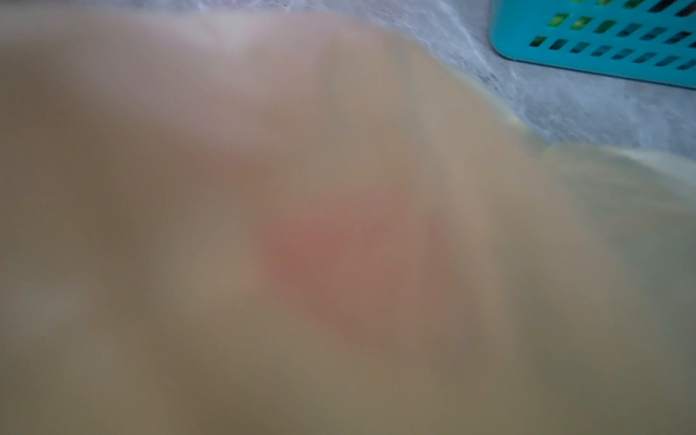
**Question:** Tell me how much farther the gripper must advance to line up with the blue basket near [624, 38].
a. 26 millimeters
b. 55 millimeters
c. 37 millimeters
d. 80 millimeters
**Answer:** d.

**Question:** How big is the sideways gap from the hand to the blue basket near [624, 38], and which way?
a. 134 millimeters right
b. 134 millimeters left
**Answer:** a.

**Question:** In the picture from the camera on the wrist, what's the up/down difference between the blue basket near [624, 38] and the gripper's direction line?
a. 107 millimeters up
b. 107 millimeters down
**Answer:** a.

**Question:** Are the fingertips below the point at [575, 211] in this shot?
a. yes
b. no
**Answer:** a.

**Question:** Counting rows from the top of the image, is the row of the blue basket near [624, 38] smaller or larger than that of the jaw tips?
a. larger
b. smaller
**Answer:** b.

